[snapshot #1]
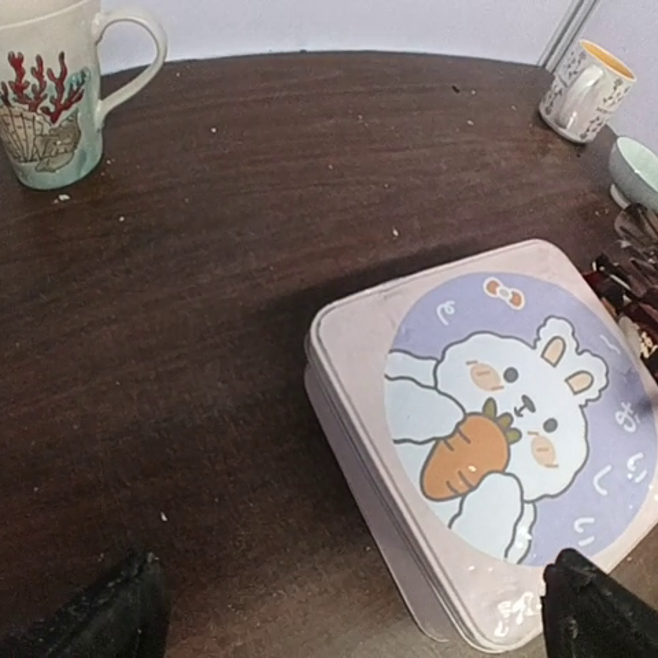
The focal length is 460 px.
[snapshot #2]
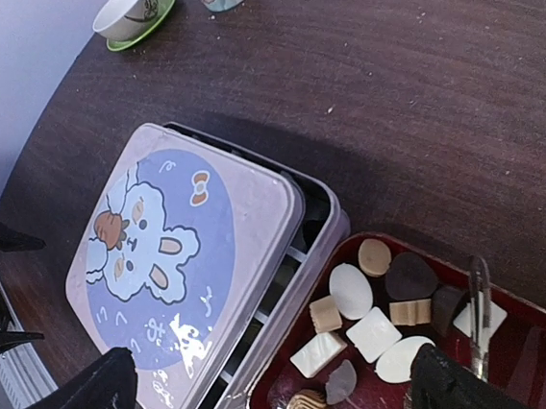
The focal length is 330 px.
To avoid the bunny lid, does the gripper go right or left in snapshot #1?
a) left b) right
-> a) left
